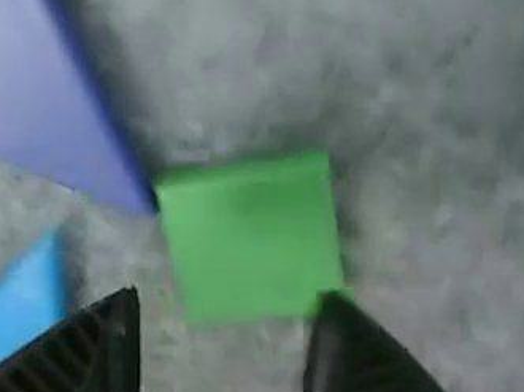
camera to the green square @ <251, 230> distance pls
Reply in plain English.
The green square @ <251, 230> lies at roughly 14.7 centimetres from the camera.
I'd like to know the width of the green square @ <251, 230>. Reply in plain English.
A gripper closing on the green square @ <251, 230> needs an opening of about 3.4 centimetres.
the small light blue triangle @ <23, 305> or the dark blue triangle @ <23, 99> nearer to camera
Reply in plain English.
Depth-wise, of the small light blue triangle @ <23, 305> and the dark blue triangle @ <23, 99>, the nearer is the dark blue triangle.
